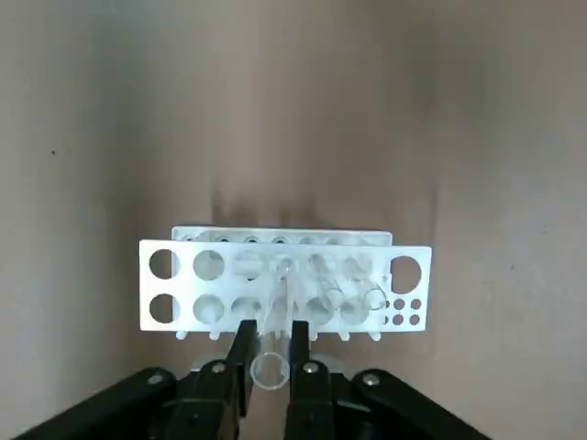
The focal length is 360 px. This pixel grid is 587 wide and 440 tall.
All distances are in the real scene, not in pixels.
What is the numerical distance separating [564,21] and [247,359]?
44.8 centimetres

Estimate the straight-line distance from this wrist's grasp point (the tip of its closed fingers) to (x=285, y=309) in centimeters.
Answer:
10.7

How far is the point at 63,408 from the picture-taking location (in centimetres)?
36.5

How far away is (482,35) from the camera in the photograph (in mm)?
353

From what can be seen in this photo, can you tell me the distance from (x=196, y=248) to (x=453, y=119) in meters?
0.28

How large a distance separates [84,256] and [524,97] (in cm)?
47.3

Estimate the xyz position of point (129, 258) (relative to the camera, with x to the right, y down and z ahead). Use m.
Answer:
(-0.165, 0.033, 0.353)

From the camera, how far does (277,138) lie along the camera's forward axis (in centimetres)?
35.1

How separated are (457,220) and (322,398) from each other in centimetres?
33.0

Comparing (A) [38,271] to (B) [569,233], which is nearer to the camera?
(A) [38,271]

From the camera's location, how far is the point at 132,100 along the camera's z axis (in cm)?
33.7

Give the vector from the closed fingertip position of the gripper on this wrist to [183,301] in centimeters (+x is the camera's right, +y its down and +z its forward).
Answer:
(-7.4, 0.6, 10.8)

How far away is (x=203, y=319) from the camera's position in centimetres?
26.9

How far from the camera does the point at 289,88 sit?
0.35 meters

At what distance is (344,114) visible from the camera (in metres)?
0.35

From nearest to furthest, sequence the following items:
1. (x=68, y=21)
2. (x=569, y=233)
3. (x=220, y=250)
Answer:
(x=220, y=250), (x=68, y=21), (x=569, y=233)

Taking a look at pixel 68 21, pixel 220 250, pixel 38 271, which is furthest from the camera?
pixel 38 271

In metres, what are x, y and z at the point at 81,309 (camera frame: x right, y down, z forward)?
(-0.215, 0.085, 0.355)

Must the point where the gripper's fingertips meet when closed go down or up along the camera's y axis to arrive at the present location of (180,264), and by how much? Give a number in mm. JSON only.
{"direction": "up", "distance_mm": 22}

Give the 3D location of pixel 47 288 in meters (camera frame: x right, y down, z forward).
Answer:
(-0.246, 0.063, 0.350)

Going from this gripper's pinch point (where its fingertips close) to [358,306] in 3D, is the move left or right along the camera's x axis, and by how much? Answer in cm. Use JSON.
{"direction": "right", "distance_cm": 5.7}

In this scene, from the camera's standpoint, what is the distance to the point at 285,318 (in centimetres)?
25.2

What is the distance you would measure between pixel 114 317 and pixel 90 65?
245mm

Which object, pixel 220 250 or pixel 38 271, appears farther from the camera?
pixel 38 271

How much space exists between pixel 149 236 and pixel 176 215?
33mm

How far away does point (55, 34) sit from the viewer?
0.33 meters
